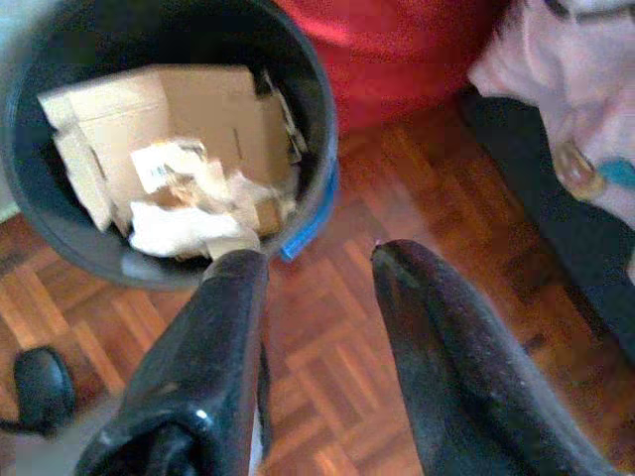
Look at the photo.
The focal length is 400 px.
- Camera-to-point at [252, 297] range? Roughly is fine.
- roughly 7 centimeters
- How far is the point at [551, 78] from where the picture was taken? Roughly is fine.
- roughly 41 centimeters
- Does the point at [108, 381] or the point at [396, 346] sit farther from the camera?
- the point at [108, 381]
- Find the distance between the point at [295, 179] and the camera. Roughly is fine.
- roughly 48 centimeters
- Please compare the point at [286, 282] and the point at [219, 281] and say which is nearer to the camera.
- the point at [219, 281]
- What's the spatial distance between the point at [252, 297] and the point at [551, 78]? Roughly is fine.
- roughly 46 centimeters
- how far apart the point at [108, 381] and the point at [396, 346]
Roughly is fine.
- roughly 67 centimeters
